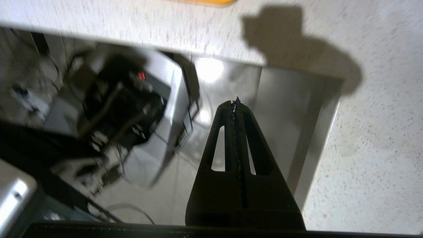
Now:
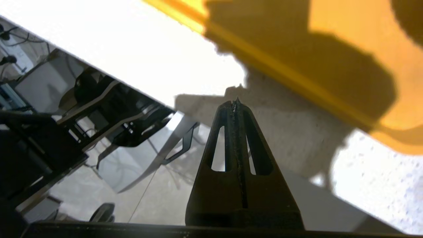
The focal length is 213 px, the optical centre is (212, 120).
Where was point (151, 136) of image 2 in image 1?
[156, 129]
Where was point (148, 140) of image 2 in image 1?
[156, 134]
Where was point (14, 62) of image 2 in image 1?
[38, 111]
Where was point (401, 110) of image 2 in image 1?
out of view
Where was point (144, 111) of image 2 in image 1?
[144, 112]
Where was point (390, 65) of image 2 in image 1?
out of view
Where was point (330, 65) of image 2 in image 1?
out of view
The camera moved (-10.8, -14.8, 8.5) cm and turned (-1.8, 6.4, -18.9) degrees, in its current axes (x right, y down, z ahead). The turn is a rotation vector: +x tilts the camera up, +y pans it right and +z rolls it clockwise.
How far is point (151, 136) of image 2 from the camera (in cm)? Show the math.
Match in image 1: (156, 129)
Lens distortion: small
Corrected for the turn = (156, 129) rotated by (1.8, -6.4, 18.9) degrees = (131, 99)
Shift in y = 99 - 136 = -37 px
Pixels from centre = 99 - 120 = -21 px
Depth = (focal length · move down - pixels from centre · move ahead) / shift = (213 · (-14.8) - (-21) · 8.5) / (-37) = (-3152.4 - (-178.5)) / (-37) = -2973.9 / (-37) = 80.4 cm
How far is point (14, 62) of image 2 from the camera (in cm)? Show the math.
Match in image 1: (38, 111)
Lens distortion: small
Corrected for the turn = (38, 111) rotated by (1.8, -6.4, 18.9) degrees = (9, 37)
Shift in y = 37 - 62 = -25 px
Pixels from centre = 37 - 120 = -83 px
Depth = (focal length · move down - pixels from centre · move ahead) / shift = (213 · (-14.8) - (-83) · 8.5) / (-25) = (-3152.4 - (-705.5)) / (-25) = -2446.9 / (-25) = 97.9 cm
